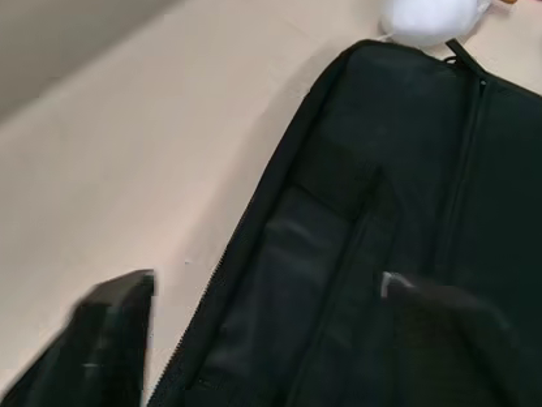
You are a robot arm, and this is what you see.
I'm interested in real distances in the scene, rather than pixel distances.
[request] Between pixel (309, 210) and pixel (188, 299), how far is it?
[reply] approximately 3.0 in
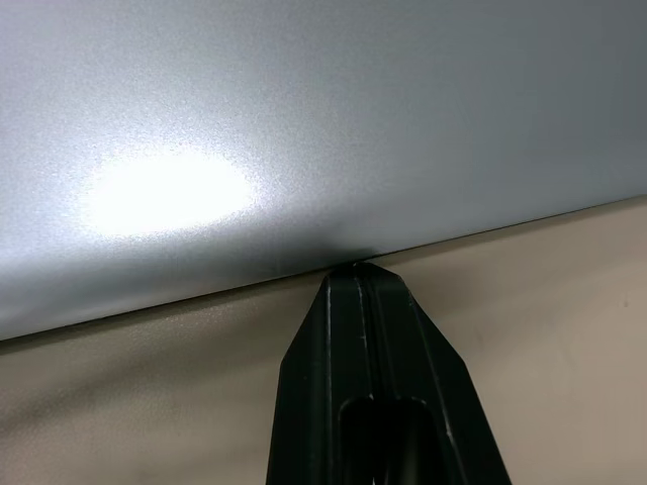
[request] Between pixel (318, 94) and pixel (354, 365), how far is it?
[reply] approximately 1.9 in
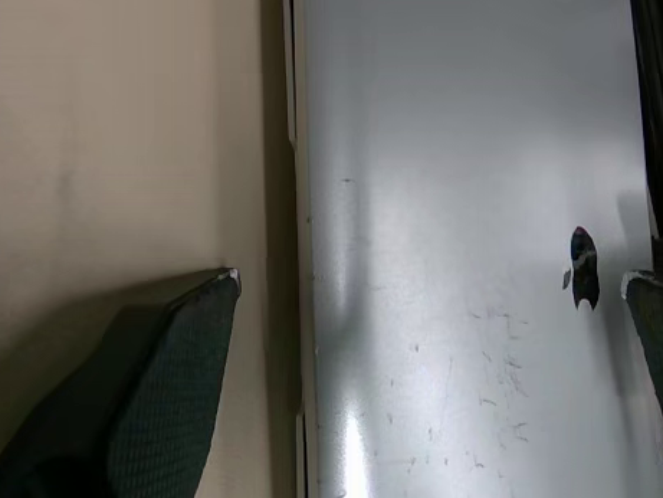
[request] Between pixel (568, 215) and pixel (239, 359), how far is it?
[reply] approximately 4.4 in
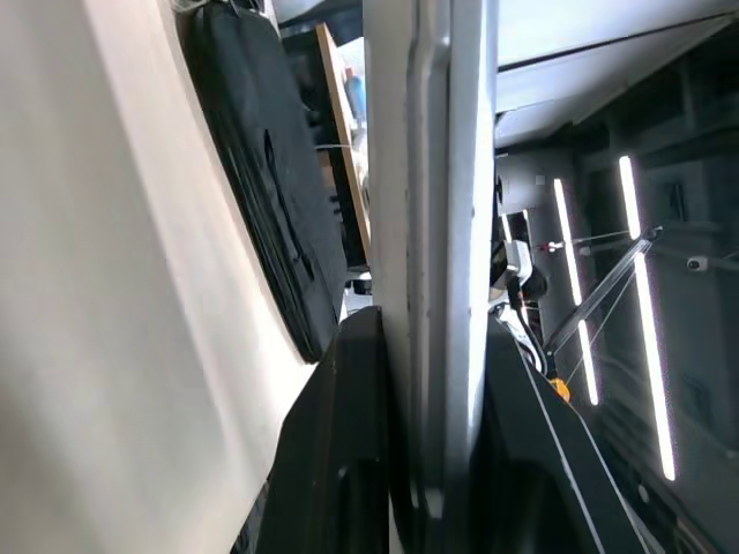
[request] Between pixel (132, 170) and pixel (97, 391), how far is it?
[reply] approximately 4.9 in
